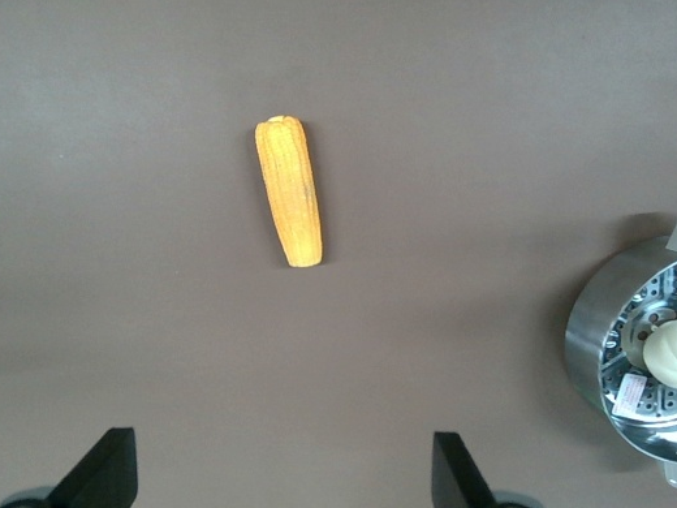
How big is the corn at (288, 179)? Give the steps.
True size ≈ 15.5 cm
Edges: (276, 116), (306, 266)
Apparent size = √((306 - 276)² + (266 - 116)²) = 153 px
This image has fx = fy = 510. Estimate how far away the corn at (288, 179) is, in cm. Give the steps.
Depth = focal length × true size / apparent size = 510 × 15.5 / 153 = 51.7 cm
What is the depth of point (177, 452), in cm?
61.8
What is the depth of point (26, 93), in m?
0.524
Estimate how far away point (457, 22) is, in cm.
51.4
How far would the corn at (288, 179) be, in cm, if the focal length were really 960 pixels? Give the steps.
Depth = focal length × true size / apparent size = 960 × 15.5 / 153 = 97.3 cm
